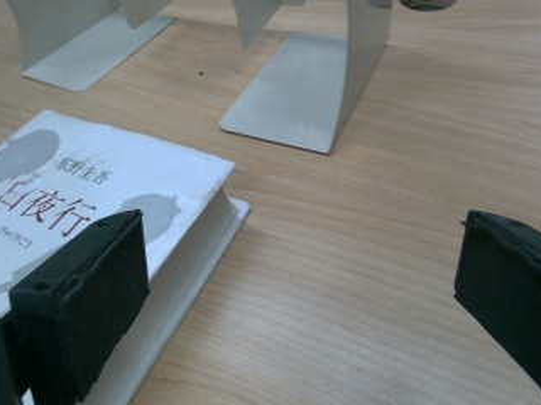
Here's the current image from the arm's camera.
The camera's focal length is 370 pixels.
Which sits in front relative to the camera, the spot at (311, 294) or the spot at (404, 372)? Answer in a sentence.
The nearer to the camera, of the spot at (311, 294) and the spot at (404, 372), is the spot at (404, 372).
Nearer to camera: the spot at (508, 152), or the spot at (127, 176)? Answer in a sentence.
In this photo, of the spot at (508, 152) and the spot at (127, 176), the one closer to the camera is the spot at (127, 176).
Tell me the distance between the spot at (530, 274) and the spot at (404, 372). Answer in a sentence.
The 3D distance between the spot at (530, 274) and the spot at (404, 372) comes to 3.8 inches.
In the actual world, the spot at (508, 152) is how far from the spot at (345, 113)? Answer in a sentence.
The actual distance between the spot at (508, 152) and the spot at (345, 113) is close to 3.7 inches.
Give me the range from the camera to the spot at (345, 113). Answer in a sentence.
Judging by eye, the spot at (345, 113) is 9.2 inches from the camera.
